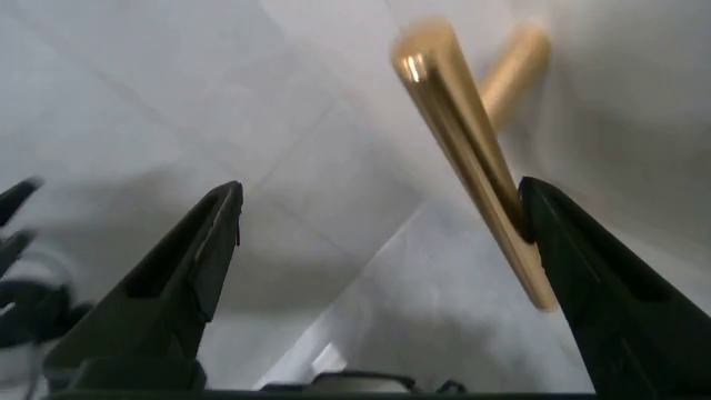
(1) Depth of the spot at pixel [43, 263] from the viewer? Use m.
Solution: Roughly 0.657 m.
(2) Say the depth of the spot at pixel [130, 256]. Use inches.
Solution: Roughly 29.0 in from the viewpoint.
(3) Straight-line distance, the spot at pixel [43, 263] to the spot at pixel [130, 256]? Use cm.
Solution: That's roughly 13.5 cm.
